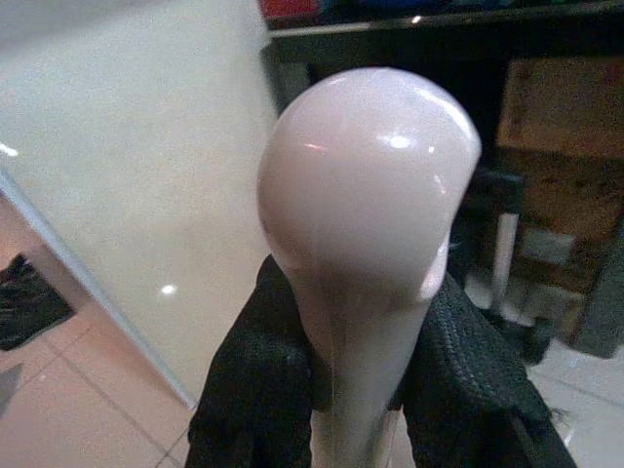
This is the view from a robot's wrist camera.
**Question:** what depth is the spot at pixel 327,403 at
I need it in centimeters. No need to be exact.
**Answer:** Maybe 7 cm.

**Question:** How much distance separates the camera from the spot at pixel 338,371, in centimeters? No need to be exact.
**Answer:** That's 6 cm.

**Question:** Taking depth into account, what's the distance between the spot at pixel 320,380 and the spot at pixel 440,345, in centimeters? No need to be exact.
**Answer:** Roughly 2 cm.

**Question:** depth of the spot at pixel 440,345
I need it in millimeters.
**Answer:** About 63 mm from the camera.

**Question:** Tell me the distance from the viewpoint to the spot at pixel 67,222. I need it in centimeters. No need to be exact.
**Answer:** Close to 62 cm.

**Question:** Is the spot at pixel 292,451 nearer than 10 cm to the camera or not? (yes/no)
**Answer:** yes

